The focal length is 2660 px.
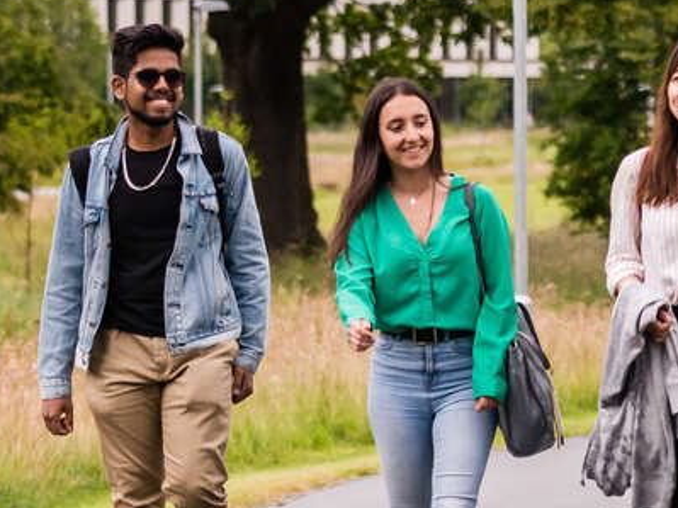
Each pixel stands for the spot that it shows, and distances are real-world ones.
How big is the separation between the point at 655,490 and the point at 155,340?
1.44 m

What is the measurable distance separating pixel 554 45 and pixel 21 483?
22513 mm

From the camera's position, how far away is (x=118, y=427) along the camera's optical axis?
300 inches

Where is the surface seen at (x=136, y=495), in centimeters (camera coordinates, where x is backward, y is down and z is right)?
(-769, 70, -58)

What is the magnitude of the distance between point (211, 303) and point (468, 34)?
32829 millimetres

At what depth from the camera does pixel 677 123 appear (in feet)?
25.0

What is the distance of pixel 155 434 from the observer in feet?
25.2

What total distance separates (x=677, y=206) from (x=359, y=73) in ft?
114

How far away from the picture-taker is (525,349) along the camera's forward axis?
7643 millimetres

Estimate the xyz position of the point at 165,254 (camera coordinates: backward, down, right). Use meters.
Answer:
(-7.49, 0.00, -0.48)

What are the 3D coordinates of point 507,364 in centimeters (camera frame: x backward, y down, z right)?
(-763, 31, 47)

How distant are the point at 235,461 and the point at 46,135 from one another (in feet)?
45.6

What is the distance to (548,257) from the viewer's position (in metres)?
45.7

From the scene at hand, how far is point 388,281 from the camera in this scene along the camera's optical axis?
769 centimetres

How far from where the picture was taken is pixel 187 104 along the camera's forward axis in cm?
6868

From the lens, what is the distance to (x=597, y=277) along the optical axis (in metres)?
41.2

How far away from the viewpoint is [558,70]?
3924cm
